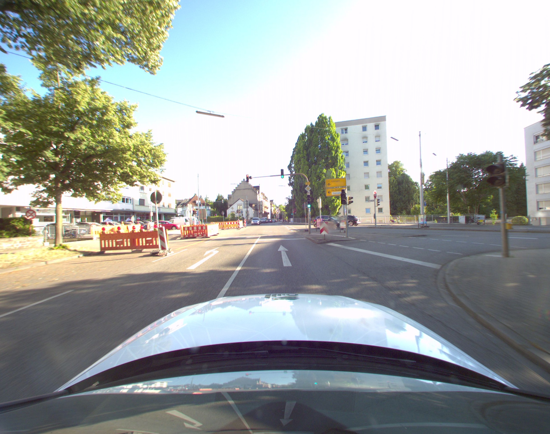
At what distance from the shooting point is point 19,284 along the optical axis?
223 inches

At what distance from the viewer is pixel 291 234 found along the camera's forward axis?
1885 centimetres

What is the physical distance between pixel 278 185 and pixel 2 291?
40.6 metres

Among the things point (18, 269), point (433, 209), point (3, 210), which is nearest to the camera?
point (18, 269)

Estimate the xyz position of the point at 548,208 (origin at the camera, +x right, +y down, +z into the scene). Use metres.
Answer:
(43.38, -1.18, 33.07)

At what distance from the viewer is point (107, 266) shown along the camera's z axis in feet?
25.0

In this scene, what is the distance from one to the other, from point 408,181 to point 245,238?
77155 millimetres

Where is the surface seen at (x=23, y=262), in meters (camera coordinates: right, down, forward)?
(-10.19, 1.84, 8.19)

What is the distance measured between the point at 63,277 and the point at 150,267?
226 cm

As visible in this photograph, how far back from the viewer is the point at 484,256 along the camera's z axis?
23.9 ft

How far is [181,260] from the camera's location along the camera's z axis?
8.18 m

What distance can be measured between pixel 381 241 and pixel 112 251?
15590mm

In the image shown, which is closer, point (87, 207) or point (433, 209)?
point (87, 207)

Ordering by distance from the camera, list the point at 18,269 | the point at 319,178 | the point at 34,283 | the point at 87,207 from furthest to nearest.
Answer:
the point at 319,178 → the point at 87,207 → the point at 18,269 → the point at 34,283

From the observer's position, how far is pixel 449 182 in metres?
26.6

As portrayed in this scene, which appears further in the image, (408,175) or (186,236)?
(408,175)

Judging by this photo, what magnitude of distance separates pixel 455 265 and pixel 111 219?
46.6 metres

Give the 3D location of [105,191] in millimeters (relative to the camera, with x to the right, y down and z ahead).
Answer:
(-10761, -1483, 12793)

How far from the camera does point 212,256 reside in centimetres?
861

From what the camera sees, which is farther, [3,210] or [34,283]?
[3,210]

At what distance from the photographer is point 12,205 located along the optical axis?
2100 centimetres

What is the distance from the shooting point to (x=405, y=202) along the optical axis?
72171mm

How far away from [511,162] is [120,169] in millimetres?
39999
